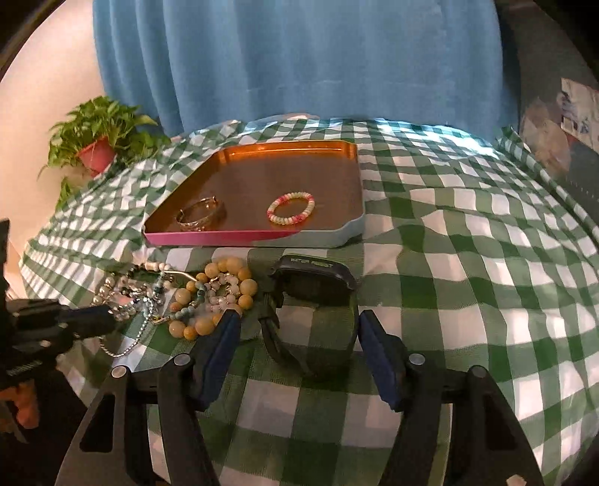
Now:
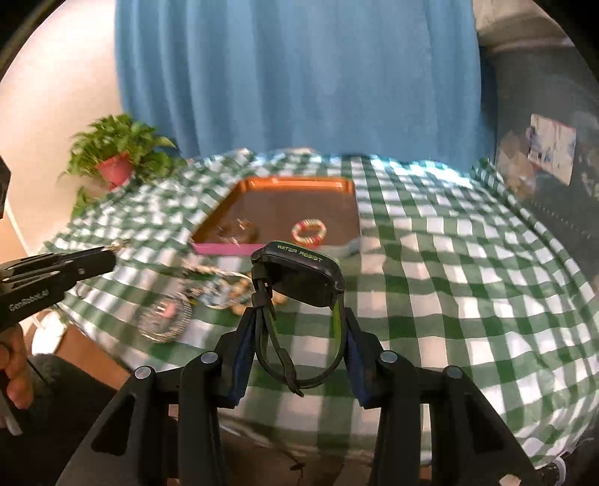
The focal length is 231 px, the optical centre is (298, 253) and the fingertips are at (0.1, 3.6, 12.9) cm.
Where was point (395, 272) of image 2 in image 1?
[417, 270]
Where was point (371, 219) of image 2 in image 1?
[379, 189]
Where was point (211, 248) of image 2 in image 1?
[165, 237]
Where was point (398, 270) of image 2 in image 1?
[420, 266]
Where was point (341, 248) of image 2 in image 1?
[336, 231]
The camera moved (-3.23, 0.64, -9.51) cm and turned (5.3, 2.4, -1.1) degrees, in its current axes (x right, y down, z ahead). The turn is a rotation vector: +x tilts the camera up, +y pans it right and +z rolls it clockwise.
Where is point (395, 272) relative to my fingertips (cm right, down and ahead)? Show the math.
In image 1: (417, 270)
Lens distortion: noticeable, but triangulation still works here
With the camera's turn undone = (417, 270) rotated by (-5.3, -2.4, 1.1) degrees = (406, 293)
Disparity in y = 293 - 272 = 21 px
Pixels from centre = 293 - 253 = 40 px
Depth = (focal length * move down - pixels from centre * move ahead) / disparity = (231 * 0.64 - 40 * (-9.51)) / 21 = (147.84 - (-380.4)) / 21 = 528.24 / 21 = 25.2 cm
Right of the camera ~ 11.3 cm
Down from the camera ~ 2.1 cm
From the fingertips = (right, down, depth) - fingertips = (11.3, 2.1, 25.2) - (0.1, 3.6, 12.9) = (11.2, -1.5, 12.3) cm
If I closed now, would that point be between the fingertips? no
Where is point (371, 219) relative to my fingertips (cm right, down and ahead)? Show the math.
In image 1: (379, 189)
Lens distortion: small
With the camera's turn undone = (379, 189) rotated by (-5.3, -2.4, 1.1) degrees = (368, 214)
Disparity in y = 214 - 219 = -5 px, too small to triangulate
Depth ~ 35.5 cm
Right of the camera ~ 11.7 cm
Down from the camera ~ -5.5 cm
From the fingertips = (right, down, depth) - fingertips = (11.7, -5.5, 35.5) - (0.1, 3.6, 12.9) = (11.6, -9.1, 22.6) cm
If I closed now, would that point be between the fingertips? no
